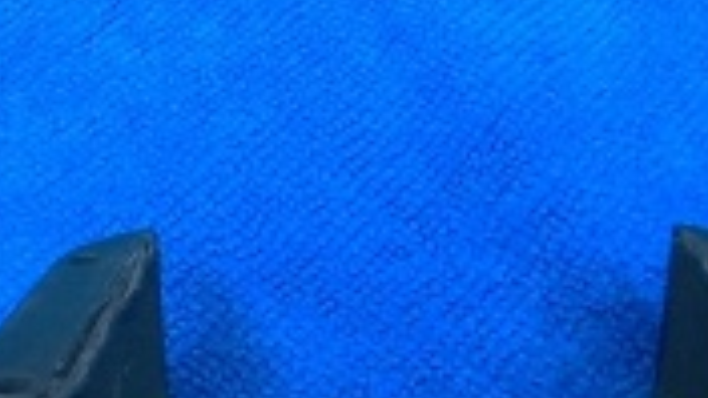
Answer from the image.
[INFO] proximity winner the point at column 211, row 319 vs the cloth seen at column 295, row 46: The point at column 211, row 319
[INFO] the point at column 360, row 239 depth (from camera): 9.9 centimeters
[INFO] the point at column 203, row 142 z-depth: 10.9 centimeters
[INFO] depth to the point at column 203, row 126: 11.0 centimeters
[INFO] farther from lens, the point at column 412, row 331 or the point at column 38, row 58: The point at column 38, row 58
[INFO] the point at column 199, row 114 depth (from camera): 11.1 centimeters
